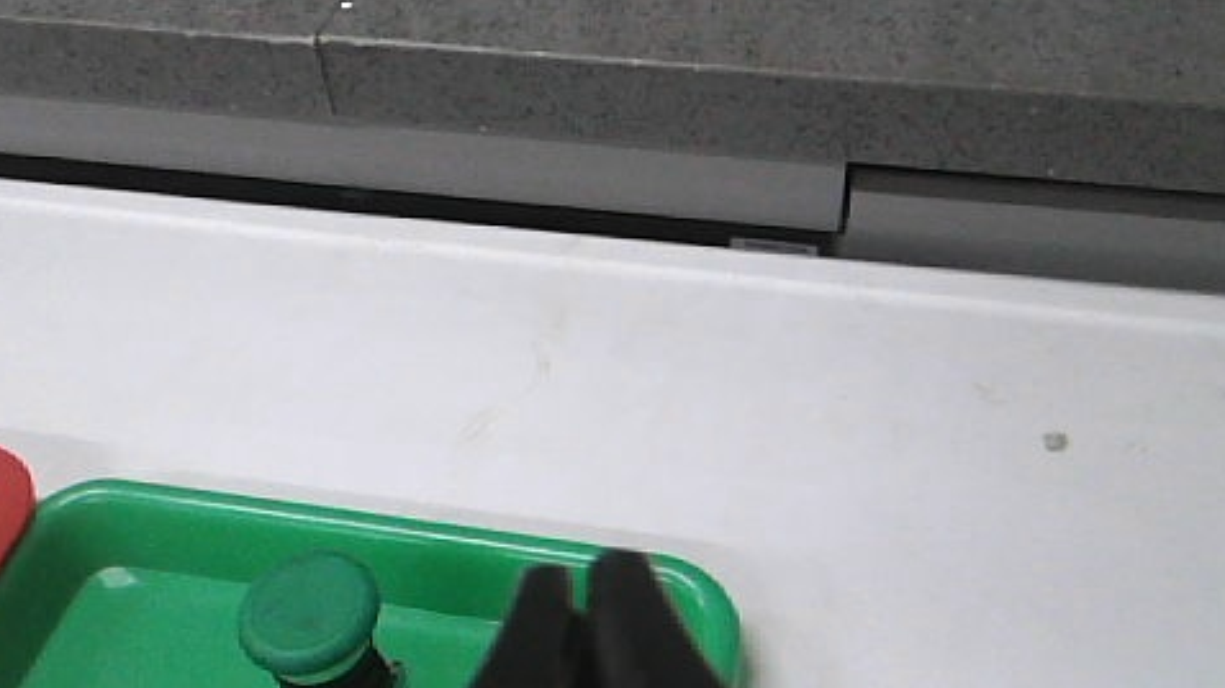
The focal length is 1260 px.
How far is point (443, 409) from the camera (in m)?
0.505
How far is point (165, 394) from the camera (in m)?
0.523
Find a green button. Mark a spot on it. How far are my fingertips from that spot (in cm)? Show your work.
Where the fingertips would meet: at (604, 658), depth ≈ 11.7 cm
Green button: at (309, 612), depth ≈ 34.3 cm
Ahead = object depth - fingertip depth = 34.3 - 11.7 = 22.6 cm
Right of the fingertips ≈ -7.4 cm
Down from the fingertips ≈ 4.9 cm
Straight-line distance = sqrt(ahead^2 + right^2 + down^2) = sqrt(22.6^2 + (-7.4)^2 + 4.9^2) = 24.3 cm
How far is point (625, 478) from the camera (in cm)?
47.3
